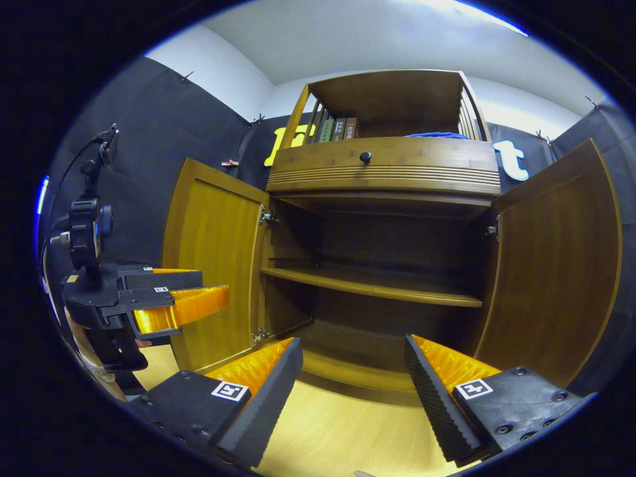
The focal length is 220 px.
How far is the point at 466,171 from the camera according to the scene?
1.073ft

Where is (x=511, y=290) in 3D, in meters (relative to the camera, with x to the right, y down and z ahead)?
(0.282, 0.088, 0.208)

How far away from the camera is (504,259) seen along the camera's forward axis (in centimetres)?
24.4

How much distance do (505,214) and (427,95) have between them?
2.185 feet

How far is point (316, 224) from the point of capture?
74.9 cm

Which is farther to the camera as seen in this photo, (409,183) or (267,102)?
(267,102)

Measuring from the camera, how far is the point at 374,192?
0.425 metres

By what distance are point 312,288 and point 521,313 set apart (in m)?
0.661

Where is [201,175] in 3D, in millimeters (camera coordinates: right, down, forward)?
(-231, -136, 353)

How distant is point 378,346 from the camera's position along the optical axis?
1.931 feet

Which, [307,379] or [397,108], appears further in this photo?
[397,108]

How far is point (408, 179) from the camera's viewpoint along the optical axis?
0.384 metres

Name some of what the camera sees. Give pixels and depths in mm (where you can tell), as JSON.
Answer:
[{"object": "bare shelf", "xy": [376, 283]}, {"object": "round knob", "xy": [365, 157], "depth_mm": 421}, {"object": "blue cloth", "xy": [436, 134]}, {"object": "wooden shoe cabinet", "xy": [389, 169], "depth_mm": 408}]

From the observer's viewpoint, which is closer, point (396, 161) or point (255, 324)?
point (396, 161)

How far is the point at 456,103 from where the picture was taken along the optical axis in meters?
0.535

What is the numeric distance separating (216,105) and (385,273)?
1433mm

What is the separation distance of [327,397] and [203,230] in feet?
1.901

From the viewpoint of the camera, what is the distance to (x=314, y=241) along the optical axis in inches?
29.04
